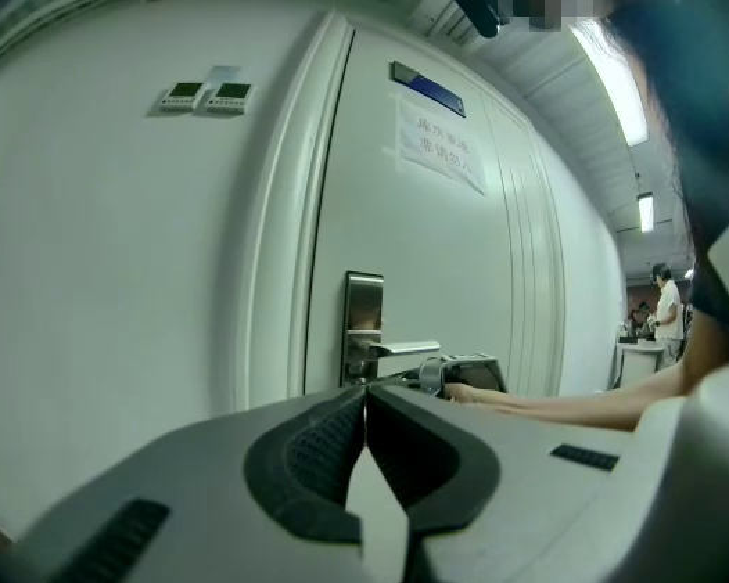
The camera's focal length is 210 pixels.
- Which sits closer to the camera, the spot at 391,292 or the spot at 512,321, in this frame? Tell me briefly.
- The spot at 391,292, it seems.
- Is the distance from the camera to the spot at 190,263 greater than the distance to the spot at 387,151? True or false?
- False
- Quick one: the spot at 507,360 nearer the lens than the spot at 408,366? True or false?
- False
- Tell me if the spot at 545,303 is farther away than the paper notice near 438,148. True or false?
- True
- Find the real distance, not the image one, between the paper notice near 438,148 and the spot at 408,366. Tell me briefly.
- 554 millimetres
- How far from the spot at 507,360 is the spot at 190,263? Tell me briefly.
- About 791 millimetres.
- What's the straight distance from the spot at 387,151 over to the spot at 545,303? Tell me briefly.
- I'd say 765 millimetres.
